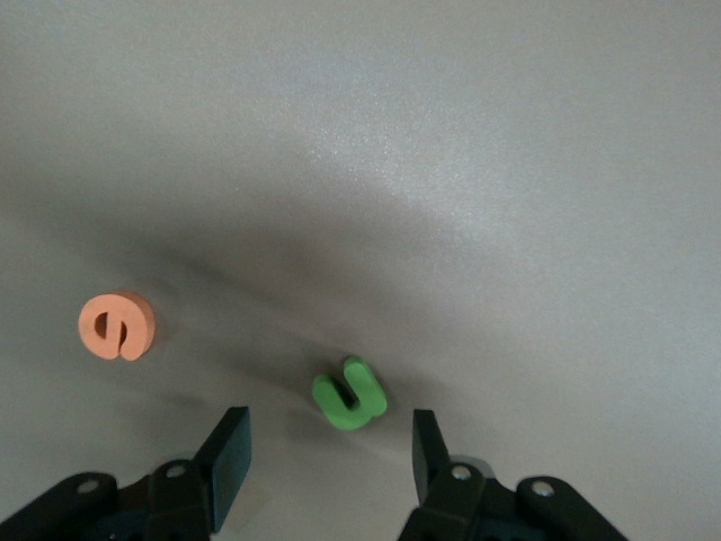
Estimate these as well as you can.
**Question:** What depth would a depth sensor at the camera report for the spot at (264, 451)?
A: 8 cm
B: 39 cm
C: 4 cm
D: 18 cm
**Answer:** D: 18 cm

**Question:** Estimate the distance from the camera to the spot at (274, 351).
A: 17 cm
B: 32 cm
C: 9 cm
**Answer:** A: 17 cm

**Question:** Say how far the spot at (264, 451) is from the spot at (100, 152).
A: 13 cm
B: 39 cm
C: 27 cm
D: 19 cm
**Answer:** A: 13 cm

**Question:** Let me know the depth of the spot at (400, 290).
A: 8 cm
B: 17 cm
**Answer:** B: 17 cm

**Question:** Please tell me the depth of the spot at (46, 205) as seen from the camera.
A: 31 cm
B: 16 cm
C: 4 cm
D: 8 cm
**Answer:** B: 16 cm

